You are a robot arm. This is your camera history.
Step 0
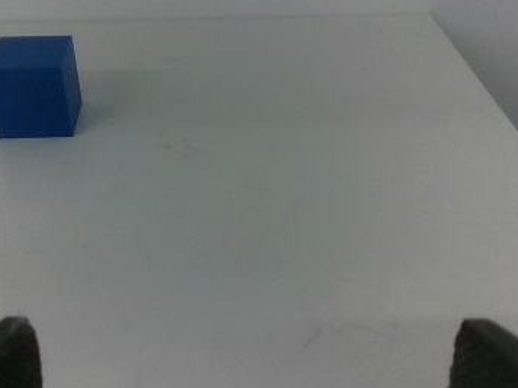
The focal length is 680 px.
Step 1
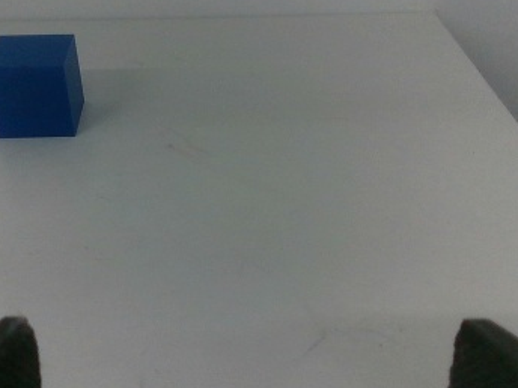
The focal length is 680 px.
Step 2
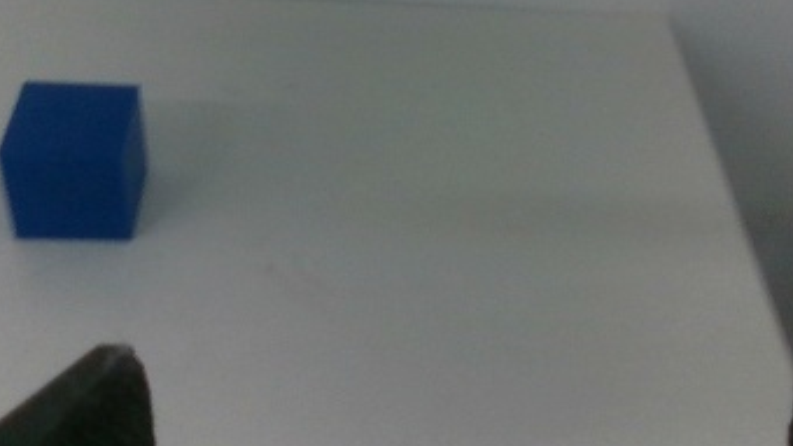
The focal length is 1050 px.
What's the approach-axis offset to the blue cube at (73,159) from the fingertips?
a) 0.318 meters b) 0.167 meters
a
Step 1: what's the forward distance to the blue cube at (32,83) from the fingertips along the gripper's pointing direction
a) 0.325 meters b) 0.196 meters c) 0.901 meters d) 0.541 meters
a
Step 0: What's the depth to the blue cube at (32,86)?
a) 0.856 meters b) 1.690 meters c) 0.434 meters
c
